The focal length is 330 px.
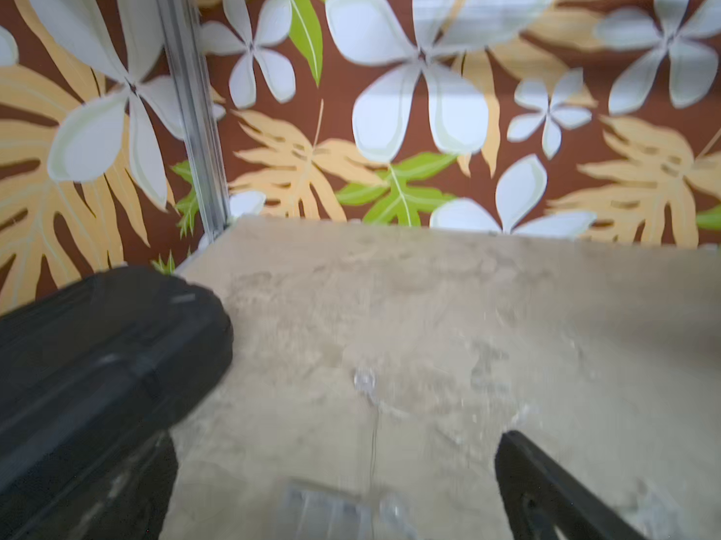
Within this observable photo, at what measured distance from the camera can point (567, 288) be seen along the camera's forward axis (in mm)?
391

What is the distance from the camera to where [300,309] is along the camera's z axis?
13.63 inches

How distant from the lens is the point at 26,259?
27.2 cm

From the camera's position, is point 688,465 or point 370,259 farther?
point 370,259

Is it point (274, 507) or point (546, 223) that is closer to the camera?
point (274, 507)

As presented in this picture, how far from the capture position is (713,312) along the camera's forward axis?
0.363m

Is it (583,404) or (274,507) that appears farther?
(583,404)

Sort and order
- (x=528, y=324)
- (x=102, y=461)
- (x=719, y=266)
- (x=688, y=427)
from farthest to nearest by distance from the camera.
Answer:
(x=719, y=266) → (x=528, y=324) → (x=688, y=427) → (x=102, y=461)

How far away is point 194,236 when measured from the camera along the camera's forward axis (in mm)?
520

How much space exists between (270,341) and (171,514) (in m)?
0.141

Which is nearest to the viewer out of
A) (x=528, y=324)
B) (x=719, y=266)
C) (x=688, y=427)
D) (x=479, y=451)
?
(x=479, y=451)

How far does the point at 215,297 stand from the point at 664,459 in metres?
0.333

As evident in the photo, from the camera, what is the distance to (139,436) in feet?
0.645

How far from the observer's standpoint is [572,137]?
1.480 feet

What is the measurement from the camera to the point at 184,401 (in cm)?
22.7

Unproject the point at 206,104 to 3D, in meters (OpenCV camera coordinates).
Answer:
(-0.229, -0.231, 0.470)

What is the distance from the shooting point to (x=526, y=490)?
8.6cm

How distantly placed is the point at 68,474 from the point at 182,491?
6.2 centimetres

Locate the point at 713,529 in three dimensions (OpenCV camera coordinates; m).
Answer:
(0.197, 0.136, 0.200)

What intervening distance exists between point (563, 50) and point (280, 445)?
50.1 cm

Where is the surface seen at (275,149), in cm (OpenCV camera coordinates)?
(-13.5, -17.8, 50.7)

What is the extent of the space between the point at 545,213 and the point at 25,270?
0.620m

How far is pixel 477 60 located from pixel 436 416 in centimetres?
40.0
